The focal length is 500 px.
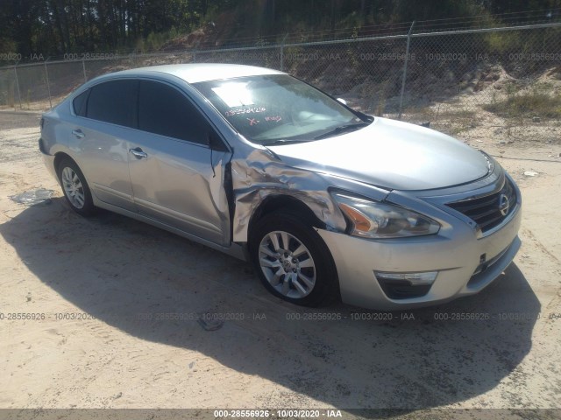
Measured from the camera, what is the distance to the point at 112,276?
419 centimetres

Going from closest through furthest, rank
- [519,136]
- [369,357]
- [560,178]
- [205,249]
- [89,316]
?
[369,357], [89,316], [205,249], [560,178], [519,136]

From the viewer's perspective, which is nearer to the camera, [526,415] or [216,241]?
[526,415]

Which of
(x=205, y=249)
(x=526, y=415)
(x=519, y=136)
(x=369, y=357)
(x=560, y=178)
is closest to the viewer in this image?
(x=526, y=415)

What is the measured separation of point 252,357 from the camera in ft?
10.1

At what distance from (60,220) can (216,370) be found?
11.1 feet

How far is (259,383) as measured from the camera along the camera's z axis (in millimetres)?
2836

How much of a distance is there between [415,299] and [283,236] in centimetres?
97

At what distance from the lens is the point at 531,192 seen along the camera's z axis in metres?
5.76

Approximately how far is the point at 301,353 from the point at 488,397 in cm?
108

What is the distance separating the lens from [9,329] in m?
3.48

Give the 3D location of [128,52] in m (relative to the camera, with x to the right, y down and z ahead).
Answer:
(-9.67, -10.06, 31.56)

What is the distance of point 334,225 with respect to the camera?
10.4 ft

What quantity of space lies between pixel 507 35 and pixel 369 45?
17.8 ft

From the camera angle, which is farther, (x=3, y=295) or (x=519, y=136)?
(x=519, y=136)

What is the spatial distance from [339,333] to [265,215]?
3.15 feet

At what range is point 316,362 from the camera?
9.84 feet

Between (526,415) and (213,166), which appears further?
(213,166)

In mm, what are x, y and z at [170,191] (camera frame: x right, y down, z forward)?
(-924, -158, 4168)

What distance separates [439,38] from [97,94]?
16.2m

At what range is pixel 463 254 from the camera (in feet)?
9.87

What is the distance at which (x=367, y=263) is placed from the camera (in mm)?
3072

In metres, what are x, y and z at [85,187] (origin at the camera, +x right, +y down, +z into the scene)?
(-2.07, -0.24, 5.27)
